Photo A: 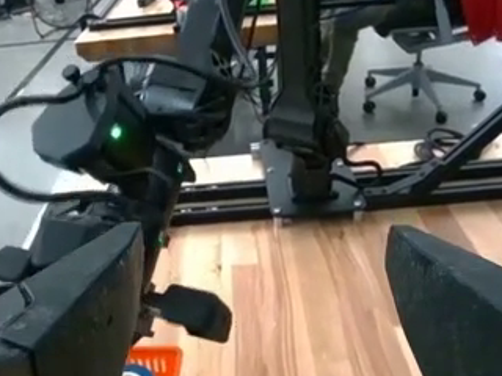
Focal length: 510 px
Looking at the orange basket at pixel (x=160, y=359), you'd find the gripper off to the right in this shot.
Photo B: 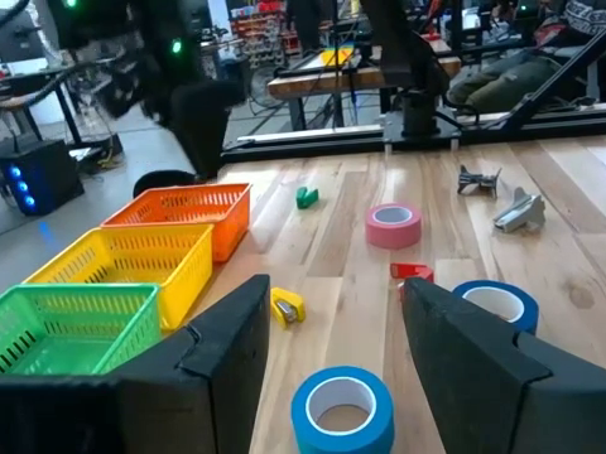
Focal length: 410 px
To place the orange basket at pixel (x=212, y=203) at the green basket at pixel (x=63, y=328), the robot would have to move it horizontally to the left in the image.
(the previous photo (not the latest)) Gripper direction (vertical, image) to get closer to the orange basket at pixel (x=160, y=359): down.
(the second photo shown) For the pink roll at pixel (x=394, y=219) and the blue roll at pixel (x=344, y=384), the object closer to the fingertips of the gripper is the blue roll.
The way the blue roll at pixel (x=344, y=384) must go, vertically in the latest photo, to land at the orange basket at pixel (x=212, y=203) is up.
